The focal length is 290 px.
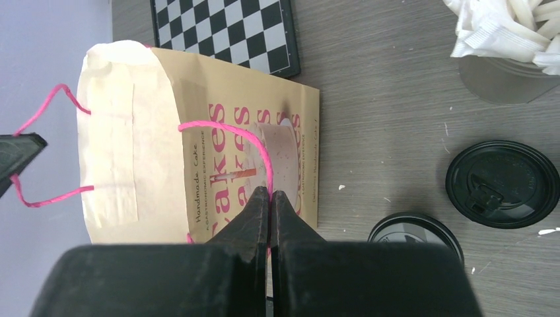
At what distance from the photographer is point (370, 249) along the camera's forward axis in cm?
3.4

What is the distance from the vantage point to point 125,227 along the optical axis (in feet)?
0.747

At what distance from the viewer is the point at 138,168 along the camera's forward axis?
21.5cm

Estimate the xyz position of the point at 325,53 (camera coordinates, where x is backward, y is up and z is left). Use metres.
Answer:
(-0.425, 0.162, -0.073)

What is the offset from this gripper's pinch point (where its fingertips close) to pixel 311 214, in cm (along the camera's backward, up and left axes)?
(-25.4, -5.7, -5.2)

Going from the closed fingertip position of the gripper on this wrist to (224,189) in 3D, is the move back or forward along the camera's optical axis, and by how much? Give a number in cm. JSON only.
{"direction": "forward", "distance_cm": 7.6}

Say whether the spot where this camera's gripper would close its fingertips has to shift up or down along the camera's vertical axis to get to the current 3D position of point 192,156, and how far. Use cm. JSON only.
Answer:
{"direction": "up", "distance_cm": 2.2}

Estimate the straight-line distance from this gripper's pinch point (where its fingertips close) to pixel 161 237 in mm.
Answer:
108

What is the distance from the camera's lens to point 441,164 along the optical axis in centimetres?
34.9

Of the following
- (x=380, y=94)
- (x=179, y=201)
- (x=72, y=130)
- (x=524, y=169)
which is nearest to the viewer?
(x=179, y=201)

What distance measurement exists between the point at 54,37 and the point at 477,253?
936 millimetres

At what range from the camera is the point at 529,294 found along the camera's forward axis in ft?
1.013

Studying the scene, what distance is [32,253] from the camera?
63.3 cm

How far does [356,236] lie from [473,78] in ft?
0.790

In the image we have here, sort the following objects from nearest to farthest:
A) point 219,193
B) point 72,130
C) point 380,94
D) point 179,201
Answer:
point 179,201, point 219,193, point 380,94, point 72,130

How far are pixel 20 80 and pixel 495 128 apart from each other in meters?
0.876

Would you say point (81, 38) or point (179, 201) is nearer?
point (179, 201)

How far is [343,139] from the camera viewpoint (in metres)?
0.413

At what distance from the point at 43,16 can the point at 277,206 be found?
0.847 m

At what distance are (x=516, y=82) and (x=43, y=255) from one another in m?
0.889

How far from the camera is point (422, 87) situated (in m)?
0.358

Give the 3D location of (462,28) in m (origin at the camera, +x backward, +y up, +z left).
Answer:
(-0.151, 0.071, -0.099)

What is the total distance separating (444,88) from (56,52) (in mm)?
827

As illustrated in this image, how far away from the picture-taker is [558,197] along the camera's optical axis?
26.9 centimetres

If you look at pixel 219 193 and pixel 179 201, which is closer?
pixel 179 201

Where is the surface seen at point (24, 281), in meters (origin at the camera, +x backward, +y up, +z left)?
(-0.621, -0.262, 0.554)

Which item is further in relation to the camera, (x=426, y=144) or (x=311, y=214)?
(x=311, y=214)
